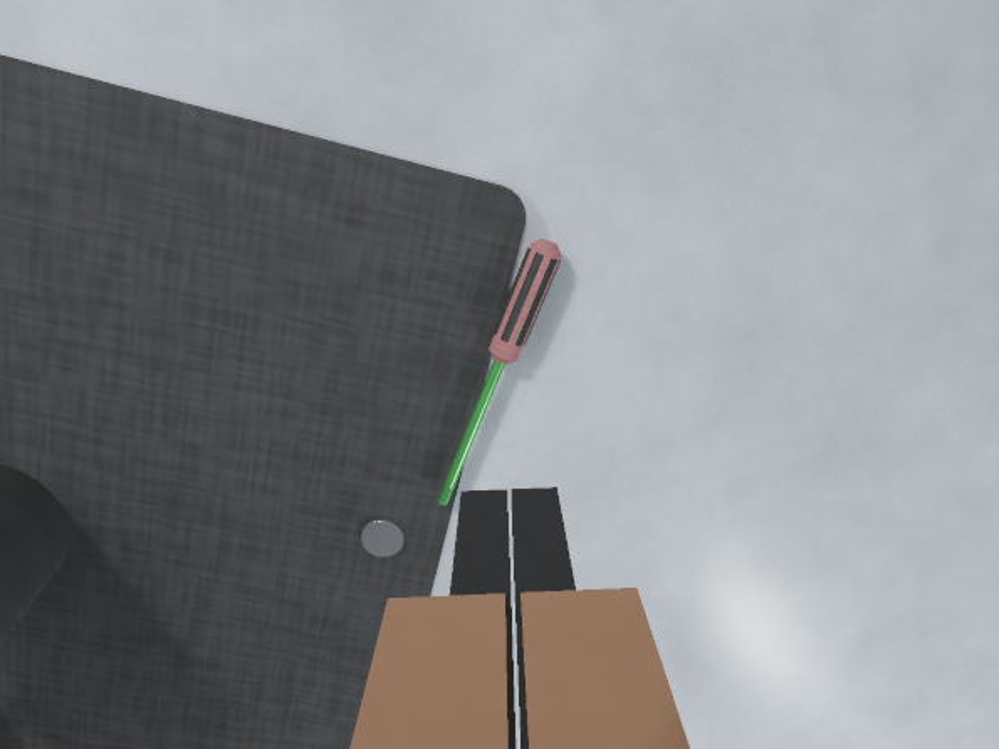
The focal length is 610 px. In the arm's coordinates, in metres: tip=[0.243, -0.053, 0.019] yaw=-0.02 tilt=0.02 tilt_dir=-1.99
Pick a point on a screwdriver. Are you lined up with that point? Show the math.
Screwdriver: at (509, 340)
Spot straight below the gripper: (507, 377)
Offset right in the image ~ 0.002 m
Offset up in the image ~ 0.021 m
Image right, in the arm's axes = (cos(yaw), sin(yaw)) = (cos(-0.02), sin(-0.02)) = (1.000, -0.020)
Image up, in the arm's axes = (-sin(yaw), cos(yaw)) = (0.020, 1.000)
Move = offset right * image right + offset up * image up = 0.002 * (1.000, -0.020) + 0.021 * (0.020, 1.000) = (0.002, 0.021) m
New position = tip + move = (0.243, -0.053) + (0.002, 0.021) = (0.245, -0.032) m
Distance to move = sqrt(0.002**2 + 0.021**2) = 0.021 m
Lined up (within 0.02 m)? 0.021 >= 0.02, so no
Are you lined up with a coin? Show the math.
Coin: at (381, 538)
Spot straight below the gripper: (507, 377)
Offset right in the image ~ -0.060 m
Offset up in the image ~ -0.075 m
Image right, in the arm's axes = (cos(yaw), sin(yaw)) = (cos(-0.02), sin(-0.02)) = (1.000, -0.020)
Image up, in the arm's axes = (-sin(yaw), cos(yaw)) = (0.020, 1.000)
Move = offset right * image right + offset up * image up = -0.060 * (1.000, -0.020) + (-0.075) * (0.020, 1.000) = (-0.061, -0.074) m
New position = tip + move = (0.243, -0.053) + (-0.061, -0.074) = (0.182, -0.127) m
Distance to move = sqrt((-0.061)**2 + (-0.074)**2) = 0.096 m
Lined up (within 0.02 m)? 0.096 >= 0.02, so no
